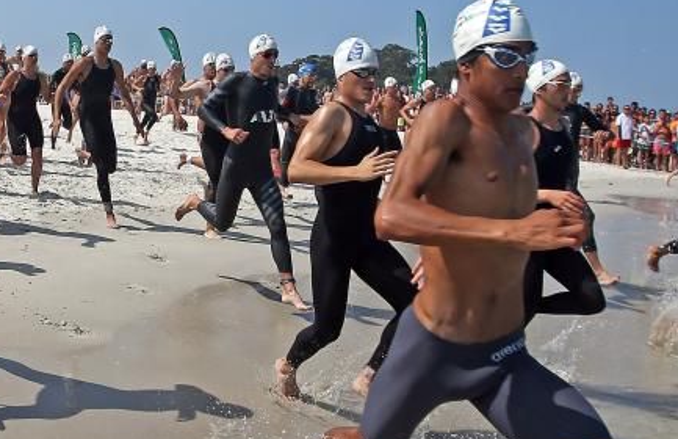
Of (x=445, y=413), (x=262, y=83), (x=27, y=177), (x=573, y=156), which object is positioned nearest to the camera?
(x=445, y=413)

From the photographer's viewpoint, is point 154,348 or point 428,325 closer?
point 428,325

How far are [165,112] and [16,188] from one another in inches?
798

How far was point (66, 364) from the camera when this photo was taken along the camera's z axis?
5.84 metres

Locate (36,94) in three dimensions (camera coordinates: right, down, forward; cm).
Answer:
(-378, -156, 1194)

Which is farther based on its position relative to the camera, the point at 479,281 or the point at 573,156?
the point at 573,156

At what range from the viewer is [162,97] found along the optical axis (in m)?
33.8

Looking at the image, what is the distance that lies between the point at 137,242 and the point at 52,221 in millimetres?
1307

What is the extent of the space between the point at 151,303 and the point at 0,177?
6935mm

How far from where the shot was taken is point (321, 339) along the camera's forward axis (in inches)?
214

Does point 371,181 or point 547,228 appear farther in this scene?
point 371,181

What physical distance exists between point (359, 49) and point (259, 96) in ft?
8.55

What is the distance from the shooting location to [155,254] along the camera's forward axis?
943 cm

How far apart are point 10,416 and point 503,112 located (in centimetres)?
308

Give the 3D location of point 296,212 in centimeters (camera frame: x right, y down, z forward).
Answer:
(-63, -9, 1413)

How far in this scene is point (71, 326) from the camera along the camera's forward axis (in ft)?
21.8

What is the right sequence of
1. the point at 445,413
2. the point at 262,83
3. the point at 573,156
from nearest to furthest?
the point at 445,413 → the point at 573,156 → the point at 262,83

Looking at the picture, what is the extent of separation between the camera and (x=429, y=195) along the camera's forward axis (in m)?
3.22

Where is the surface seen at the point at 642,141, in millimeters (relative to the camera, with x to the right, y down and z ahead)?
(9353, -2332, 31583)

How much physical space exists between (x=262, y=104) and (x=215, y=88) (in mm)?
439

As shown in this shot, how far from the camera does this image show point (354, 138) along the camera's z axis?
539 cm

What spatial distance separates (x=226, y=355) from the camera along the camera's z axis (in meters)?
6.48

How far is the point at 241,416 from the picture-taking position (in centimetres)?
533
